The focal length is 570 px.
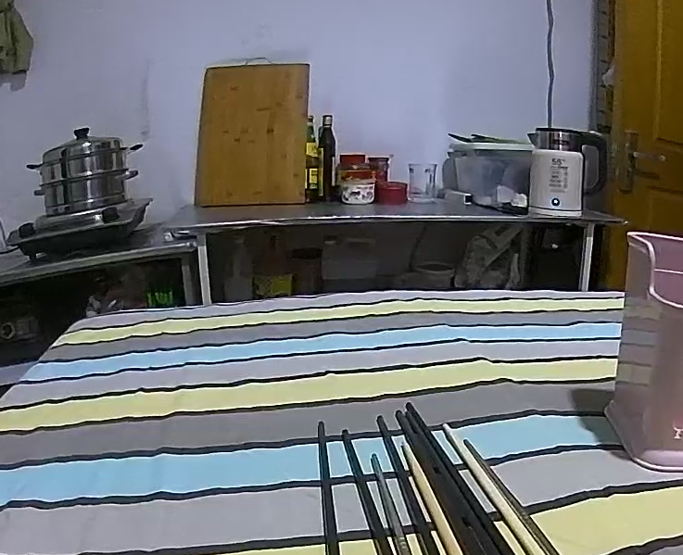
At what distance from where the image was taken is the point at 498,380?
439 millimetres

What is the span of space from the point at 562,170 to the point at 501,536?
129.6 centimetres

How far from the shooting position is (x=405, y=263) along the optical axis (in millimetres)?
1780

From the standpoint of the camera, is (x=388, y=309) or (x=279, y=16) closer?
(x=388, y=309)

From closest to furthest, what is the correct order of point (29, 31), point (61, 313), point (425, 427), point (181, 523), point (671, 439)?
point (181, 523), point (671, 439), point (425, 427), point (61, 313), point (29, 31)

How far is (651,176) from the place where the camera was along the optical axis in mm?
1523

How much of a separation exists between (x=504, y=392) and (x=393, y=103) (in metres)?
1.47

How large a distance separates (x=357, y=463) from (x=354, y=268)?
4.509 feet

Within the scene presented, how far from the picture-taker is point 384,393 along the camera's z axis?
42.6 centimetres

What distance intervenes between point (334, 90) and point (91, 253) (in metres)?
0.87

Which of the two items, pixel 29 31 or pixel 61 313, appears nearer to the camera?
pixel 61 313

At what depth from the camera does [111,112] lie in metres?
1.61

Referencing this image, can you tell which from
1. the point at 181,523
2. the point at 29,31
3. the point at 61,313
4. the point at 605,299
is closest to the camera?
the point at 181,523

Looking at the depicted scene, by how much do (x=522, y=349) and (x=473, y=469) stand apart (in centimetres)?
22.2

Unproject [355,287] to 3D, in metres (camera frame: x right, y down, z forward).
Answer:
(0.041, 0.030, 1.697)

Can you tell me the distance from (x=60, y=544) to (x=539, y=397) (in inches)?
13.66

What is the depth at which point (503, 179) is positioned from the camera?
5.274ft

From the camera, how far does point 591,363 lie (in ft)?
1.56

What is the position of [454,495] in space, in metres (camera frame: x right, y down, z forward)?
(0.062, 0.118, 0.291)

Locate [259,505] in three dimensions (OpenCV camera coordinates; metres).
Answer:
(-0.047, 0.123, 0.293)

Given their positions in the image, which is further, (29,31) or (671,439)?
(29,31)

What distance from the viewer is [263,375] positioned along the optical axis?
1.537ft

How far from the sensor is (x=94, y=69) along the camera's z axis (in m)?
1.57
